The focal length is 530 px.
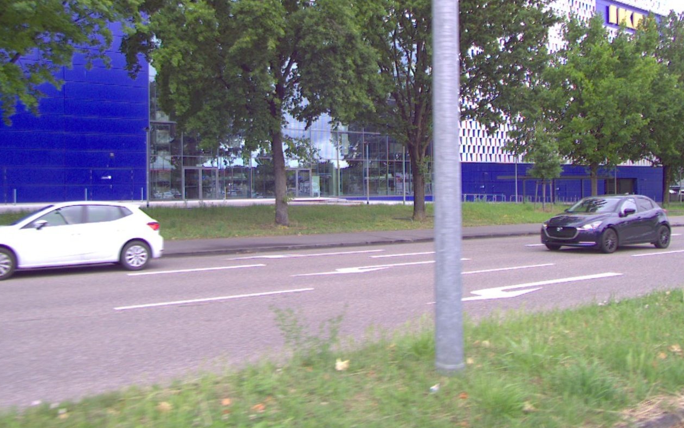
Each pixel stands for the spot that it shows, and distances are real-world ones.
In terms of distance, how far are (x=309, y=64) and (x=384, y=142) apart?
1174 inches

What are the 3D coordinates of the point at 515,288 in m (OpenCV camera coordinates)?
(2.37, 0.99, 7.71)

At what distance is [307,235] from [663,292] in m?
12.3

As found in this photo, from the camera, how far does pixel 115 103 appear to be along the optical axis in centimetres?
3313

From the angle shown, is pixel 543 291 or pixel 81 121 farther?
pixel 81 121

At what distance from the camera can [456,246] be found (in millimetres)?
3785

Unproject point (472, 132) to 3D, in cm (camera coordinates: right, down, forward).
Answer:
(1276, -777, 5362)

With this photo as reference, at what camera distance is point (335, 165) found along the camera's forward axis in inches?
1729

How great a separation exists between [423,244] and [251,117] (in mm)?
8372

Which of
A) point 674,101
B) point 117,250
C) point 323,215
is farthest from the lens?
point 674,101

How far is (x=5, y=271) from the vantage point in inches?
390

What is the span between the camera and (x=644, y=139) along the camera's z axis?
41455 mm

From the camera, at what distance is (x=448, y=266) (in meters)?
3.80

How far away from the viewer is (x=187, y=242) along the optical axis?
11.6 m

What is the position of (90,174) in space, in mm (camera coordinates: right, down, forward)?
(-15894, -2351, 32421)

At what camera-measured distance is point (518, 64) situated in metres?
26.1

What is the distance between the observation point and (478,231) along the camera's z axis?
20891 millimetres

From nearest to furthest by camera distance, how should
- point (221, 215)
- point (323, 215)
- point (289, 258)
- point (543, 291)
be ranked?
point (543, 291), point (289, 258), point (221, 215), point (323, 215)

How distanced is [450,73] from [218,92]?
16517mm

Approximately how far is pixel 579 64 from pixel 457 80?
41175mm

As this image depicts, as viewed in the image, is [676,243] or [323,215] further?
[323,215]

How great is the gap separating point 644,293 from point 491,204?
25815 millimetres
